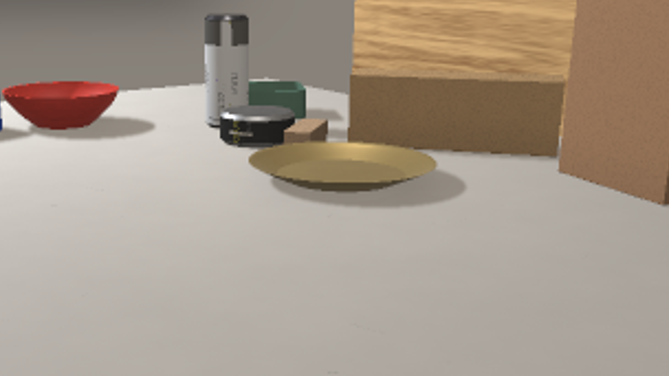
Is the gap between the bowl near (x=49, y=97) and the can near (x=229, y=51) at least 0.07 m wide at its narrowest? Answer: yes
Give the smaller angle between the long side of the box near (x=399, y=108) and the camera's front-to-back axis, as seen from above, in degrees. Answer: ~80°
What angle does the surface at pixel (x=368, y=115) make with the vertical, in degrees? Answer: ~0°
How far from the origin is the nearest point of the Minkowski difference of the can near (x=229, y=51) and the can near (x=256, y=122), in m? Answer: ~0.03 m
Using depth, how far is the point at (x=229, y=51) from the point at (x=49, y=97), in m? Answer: ~0.26 m
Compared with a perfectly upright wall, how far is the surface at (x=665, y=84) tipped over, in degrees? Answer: ~0°
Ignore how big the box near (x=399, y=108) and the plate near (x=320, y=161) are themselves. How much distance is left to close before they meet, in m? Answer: ~0.06 m
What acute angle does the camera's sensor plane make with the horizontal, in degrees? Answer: ~76°
